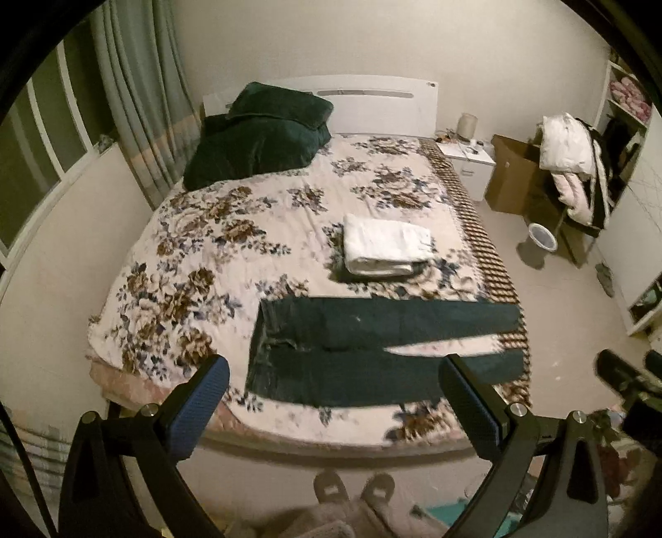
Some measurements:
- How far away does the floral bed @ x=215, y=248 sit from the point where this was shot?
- The camera is separated from the floral bed @ x=215, y=248 by 99.0 cm.
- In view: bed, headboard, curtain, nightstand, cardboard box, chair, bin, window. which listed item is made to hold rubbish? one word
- Bin
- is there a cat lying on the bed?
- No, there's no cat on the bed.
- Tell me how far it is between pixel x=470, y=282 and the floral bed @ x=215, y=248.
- Straight-line distance, pixel x=470, y=282 to the floral bed @ x=215, y=248: 101.4 cm.
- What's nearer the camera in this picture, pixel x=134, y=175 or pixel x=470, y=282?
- From the camera's viewpoint, the closer of pixel x=134, y=175 and pixel x=470, y=282 is pixel x=470, y=282.
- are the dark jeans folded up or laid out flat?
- The jeans are laid out flat.
